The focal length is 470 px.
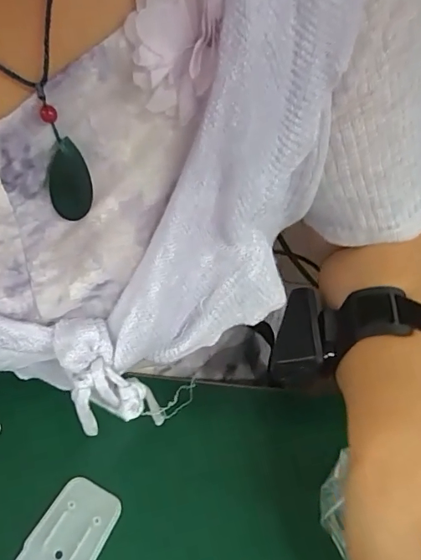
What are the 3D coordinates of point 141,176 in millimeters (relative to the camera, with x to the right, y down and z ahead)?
(-28, -41, 193)

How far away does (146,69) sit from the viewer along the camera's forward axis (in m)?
0.170

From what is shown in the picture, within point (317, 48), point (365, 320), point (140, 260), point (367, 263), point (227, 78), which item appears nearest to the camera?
point (227, 78)

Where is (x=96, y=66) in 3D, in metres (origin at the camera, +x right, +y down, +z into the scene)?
(-0.039, -0.073, 0.169)

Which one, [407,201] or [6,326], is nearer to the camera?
[6,326]

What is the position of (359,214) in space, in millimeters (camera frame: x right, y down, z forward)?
(89, -38, 287)

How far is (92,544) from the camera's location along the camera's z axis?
0.283 metres

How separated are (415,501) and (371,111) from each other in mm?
185

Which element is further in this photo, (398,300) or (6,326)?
(398,300)

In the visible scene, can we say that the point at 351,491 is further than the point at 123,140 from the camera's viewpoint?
Yes

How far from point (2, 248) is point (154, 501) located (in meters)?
0.232

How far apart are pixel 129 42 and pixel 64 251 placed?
8.3 centimetres

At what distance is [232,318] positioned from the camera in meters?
0.232

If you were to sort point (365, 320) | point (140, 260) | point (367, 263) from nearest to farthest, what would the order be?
point (140, 260) < point (365, 320) < point (367, 263)

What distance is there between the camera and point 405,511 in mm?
208

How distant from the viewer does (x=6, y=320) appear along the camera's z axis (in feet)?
0.688

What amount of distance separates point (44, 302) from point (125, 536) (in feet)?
0.678

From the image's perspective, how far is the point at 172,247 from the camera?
0.195m

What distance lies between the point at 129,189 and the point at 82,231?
0.026 meters

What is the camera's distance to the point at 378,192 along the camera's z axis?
0.272 meters

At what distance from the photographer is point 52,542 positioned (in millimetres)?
283

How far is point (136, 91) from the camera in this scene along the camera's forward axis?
0.179m
